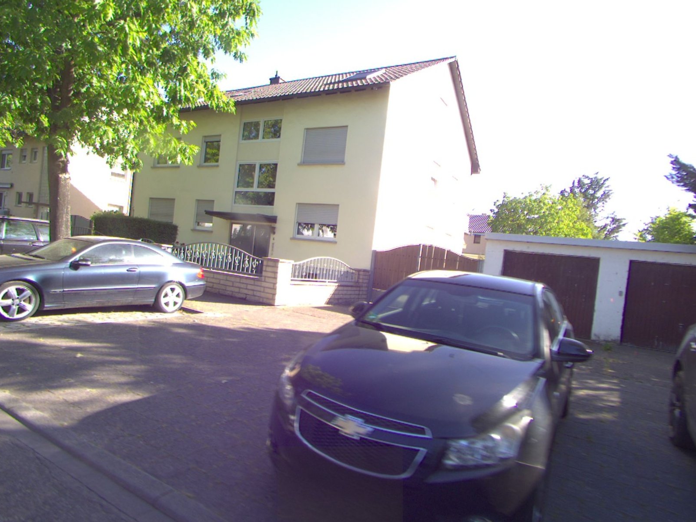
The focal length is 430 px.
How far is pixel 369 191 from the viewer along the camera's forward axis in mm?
15093

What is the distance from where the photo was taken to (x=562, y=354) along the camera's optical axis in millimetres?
3052

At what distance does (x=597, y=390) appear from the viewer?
20.2 feet

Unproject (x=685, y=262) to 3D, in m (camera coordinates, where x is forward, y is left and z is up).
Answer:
(10.53, -8.25, -0.03)

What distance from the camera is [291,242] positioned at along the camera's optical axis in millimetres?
16707

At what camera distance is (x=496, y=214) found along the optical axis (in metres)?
44.7

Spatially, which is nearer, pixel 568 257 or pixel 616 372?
pixel 616 372

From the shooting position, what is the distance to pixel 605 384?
21.2 feet

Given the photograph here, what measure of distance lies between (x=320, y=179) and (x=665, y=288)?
11081 millimetres

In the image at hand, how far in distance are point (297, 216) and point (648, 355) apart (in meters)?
11.8

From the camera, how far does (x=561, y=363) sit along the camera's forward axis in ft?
10.1

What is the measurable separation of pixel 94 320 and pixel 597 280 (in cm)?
1192

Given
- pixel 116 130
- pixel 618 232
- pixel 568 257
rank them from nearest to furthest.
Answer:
pixel 116 130 → pixel 568 257 → pixel 618 232

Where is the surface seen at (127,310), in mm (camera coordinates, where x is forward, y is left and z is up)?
(8552, 4428, -959)

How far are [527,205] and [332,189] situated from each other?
3134 cm

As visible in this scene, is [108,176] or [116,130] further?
[108,176]

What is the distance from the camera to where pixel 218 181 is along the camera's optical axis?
19.0 m

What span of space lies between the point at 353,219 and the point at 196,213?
27.4ft

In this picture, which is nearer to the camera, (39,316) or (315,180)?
(39,316)

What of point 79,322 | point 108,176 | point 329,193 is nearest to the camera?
point 79,322

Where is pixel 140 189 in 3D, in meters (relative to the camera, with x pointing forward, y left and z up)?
(21.76, 10.50, 3.48)

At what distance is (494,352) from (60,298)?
7.13 metres

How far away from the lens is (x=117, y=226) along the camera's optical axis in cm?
1497
